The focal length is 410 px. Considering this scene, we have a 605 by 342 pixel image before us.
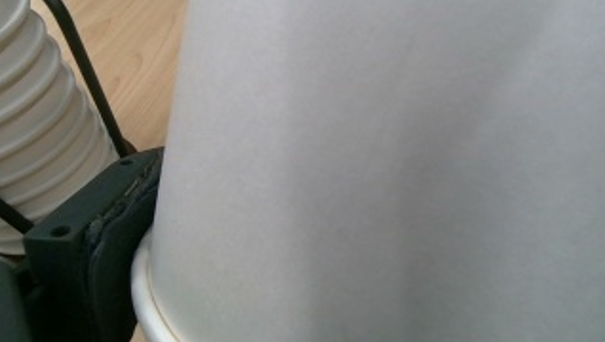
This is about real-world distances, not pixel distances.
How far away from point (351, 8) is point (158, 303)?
56 millimetres

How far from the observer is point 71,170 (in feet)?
0.693

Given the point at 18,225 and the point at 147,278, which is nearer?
the point at 147,278

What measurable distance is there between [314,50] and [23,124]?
181 millimetres

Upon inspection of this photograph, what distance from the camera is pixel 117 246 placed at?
0.242 feet

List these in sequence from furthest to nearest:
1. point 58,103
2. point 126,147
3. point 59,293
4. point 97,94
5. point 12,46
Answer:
1. point 126,147
2. point 97,94
3. point 58,103
4. point 12,46
5. point 59,293

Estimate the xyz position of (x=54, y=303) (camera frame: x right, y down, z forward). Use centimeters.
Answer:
(-4.1, 2.2, 6.9)

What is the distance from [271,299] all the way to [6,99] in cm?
17.1

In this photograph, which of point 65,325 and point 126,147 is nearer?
point 65,325

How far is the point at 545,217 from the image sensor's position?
0.049 metres

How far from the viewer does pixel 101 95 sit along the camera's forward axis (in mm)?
225

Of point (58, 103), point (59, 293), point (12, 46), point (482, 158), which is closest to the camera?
point (482, 158)

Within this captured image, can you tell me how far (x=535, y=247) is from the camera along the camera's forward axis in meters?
0.050

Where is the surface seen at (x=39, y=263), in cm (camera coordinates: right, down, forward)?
(-4.2, 1.5, 6.7)

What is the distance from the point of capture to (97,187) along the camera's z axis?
3.17 inches

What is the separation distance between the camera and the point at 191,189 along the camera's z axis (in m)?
0.062

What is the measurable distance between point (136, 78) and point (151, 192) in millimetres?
292

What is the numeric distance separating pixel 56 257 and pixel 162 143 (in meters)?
0.238

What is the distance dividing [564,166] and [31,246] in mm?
77

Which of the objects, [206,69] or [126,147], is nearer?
[206,69]

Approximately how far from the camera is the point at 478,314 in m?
0.053

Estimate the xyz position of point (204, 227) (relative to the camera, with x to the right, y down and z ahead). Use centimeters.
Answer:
(-1.4, 0.8, 6.1)

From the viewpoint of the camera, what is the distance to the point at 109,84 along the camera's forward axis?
340 mm
